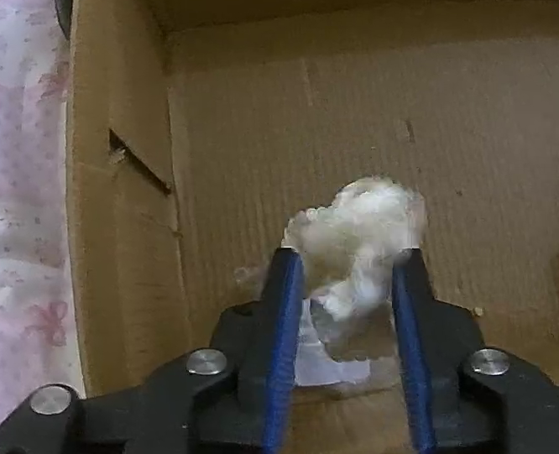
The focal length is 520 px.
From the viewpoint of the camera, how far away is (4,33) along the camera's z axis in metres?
0.261

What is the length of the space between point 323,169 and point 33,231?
0.474ft

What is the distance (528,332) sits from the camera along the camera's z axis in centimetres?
19.9

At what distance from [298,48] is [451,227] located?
10.8 centimetres

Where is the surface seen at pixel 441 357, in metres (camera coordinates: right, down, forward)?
(0.027, 0.023, 0.085)

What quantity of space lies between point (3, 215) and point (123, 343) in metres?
0.142

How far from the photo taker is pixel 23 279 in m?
0.224

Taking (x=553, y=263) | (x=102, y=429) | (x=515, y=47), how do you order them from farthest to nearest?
(x=515, y=47) → (x=553, y=263) → (x=102, y=429)

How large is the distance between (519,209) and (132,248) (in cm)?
16.1

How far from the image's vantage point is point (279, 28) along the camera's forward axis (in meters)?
0.232

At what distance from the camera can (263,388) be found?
0.082 meters

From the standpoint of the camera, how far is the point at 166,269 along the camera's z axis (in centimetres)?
19.0

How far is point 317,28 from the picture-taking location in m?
0.231

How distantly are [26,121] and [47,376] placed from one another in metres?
0.133

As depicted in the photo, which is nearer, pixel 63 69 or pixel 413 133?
pixel 413 133

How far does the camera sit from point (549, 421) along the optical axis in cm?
6.6

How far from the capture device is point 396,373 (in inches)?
7.78

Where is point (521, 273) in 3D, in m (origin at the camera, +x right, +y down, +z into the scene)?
(0.102, 0.023, 0.205)

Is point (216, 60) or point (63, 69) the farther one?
point (63, 69)

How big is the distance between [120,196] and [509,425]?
0.120m

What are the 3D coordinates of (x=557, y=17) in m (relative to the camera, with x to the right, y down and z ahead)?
(0.147, -0.107, 0.228)

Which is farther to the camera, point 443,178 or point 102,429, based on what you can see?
point 443,178

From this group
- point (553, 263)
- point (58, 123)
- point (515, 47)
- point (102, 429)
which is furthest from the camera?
point (58, 123)
